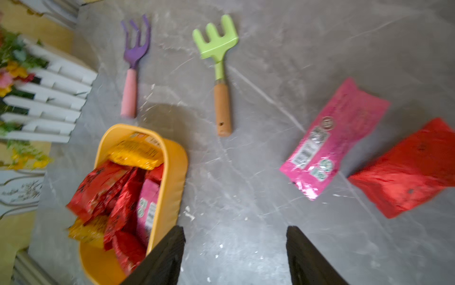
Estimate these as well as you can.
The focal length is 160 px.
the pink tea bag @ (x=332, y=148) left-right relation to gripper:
Right
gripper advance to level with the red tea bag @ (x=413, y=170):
67 mm
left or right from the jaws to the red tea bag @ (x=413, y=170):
Right
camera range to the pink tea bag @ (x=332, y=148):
181 mm
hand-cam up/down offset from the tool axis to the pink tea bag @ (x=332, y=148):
3 mm up
